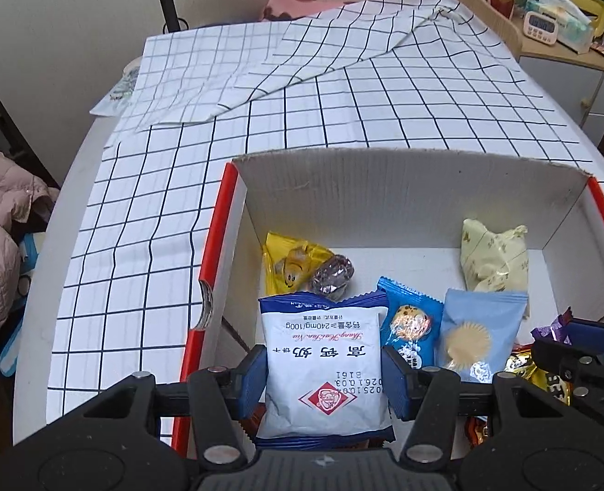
- Tell me how much more distant the spot at pixel column 106, row 117 is than the spot at pixel column 571, row 155. (Unit: centimetres)
- 16.8 centimeters
- From where the camera sits, does the spot at pixel column 463, row 304 lie nearer than the spot at pixel column 525, row 147? Answer yes or no.
- Yes
- Does the spot at pixel column 441, row 160 lie farther from the camera than the spot at pixel column 239, row 63? Answer yes or no.
- No
- Find the depth of the spot at pixel column 311, row 4. (Unit: centimetres)
- 67.6 centimeters
- How far is the spot at pixel column 463, row 304 located from the spot at pixel column 239, row 63? (Unit: centimetres)
- 53.3 centimeters
- What is the Euclidean distance between the spot at pixel column 571, row 155 and the spot at pixel column 441, row 160? (Unit: centimetres)
- 30.7 centimeters
